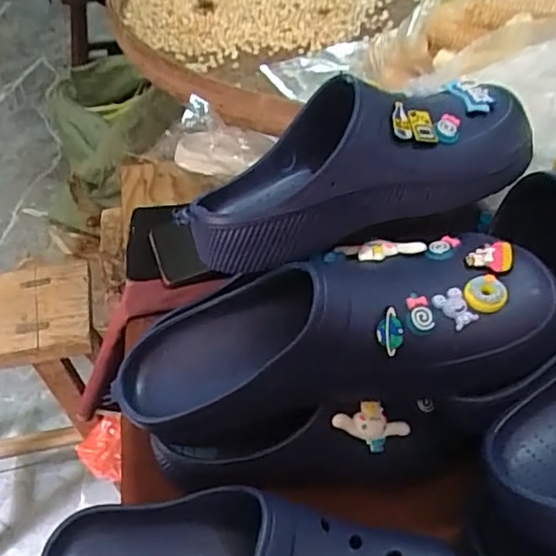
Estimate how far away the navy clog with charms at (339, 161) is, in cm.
41.7
